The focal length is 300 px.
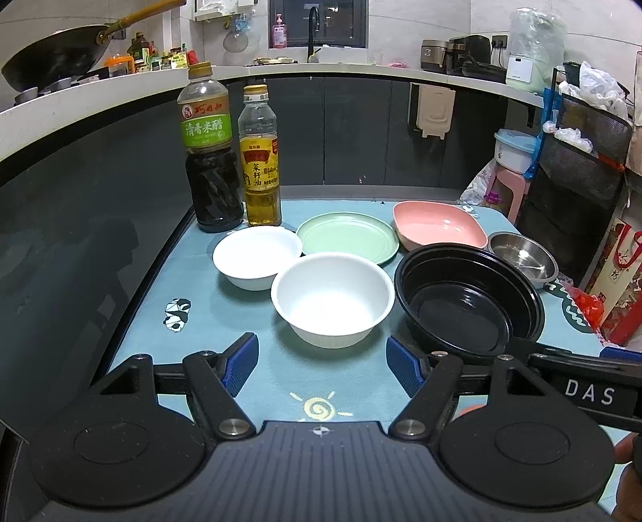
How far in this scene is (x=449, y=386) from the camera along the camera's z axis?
7.7 centimetres

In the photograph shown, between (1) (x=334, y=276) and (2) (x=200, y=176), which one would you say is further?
(2) (x=200, y=176)

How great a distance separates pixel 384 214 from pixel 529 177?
2.828ft

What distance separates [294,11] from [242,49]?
45.4 cm

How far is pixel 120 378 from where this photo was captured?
7.5 cm

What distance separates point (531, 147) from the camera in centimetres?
87.9

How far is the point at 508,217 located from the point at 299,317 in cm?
112.1

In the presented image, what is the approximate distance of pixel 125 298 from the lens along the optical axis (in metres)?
0.44

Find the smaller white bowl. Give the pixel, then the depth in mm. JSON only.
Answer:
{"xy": [257, 261], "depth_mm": 371}

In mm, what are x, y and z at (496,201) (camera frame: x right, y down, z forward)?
(700, -266, 1030)

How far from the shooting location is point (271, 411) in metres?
0.23

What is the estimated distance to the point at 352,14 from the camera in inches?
57.68

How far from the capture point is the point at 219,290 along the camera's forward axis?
1.141 feet

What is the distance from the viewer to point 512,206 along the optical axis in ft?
3.37

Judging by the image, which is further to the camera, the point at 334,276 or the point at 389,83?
the point at 389,83

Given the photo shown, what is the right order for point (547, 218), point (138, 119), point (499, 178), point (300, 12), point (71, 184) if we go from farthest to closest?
1. point (300, 12)
2. point (499, 178)
3. point (547, 218)
4. point (138, 119)
5. point (71, 184)

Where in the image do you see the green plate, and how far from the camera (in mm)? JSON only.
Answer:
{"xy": [347, 237], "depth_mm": 432}

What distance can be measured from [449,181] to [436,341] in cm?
162.4

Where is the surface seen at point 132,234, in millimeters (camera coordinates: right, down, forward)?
(-337, -62, 463)
